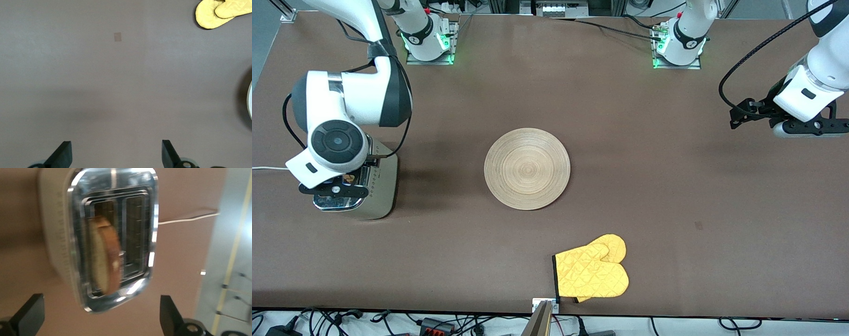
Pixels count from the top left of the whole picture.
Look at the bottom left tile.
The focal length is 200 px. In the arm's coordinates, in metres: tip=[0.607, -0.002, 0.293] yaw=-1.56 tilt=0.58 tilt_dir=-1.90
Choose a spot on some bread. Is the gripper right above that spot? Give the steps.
Bread: pixel (104, 253)
Spot straight below the gripper: (34, 221)
Gap right in the image ≈ 0.044 m
Gap up in the image ≈ 0.002 m
Image right, in the arm's axes = (cos(yaw), sin(yaw)) = (cos(-1.56), sin(-1.56)) = (0.011, -1.000)
Image up, in the arm's axes = (-sin(yaw), cos(yaw)) = (1.000, 0.011)
Move = gap right × image right + gap up × image up = 0.044 × (0.011, -1.000) + 0.002 × (1.000, 0.011) = (0.002, -0.044) m
New position = tip + move = (0.607, -0.002) + (0.002, -0.044) = (0.609, -0.046) m
Length of the move = √(0.002² + (-0.044)²) = 0.044 m
Lined up (within 0.02 m)? 0.044 ≥ 0.02, so no
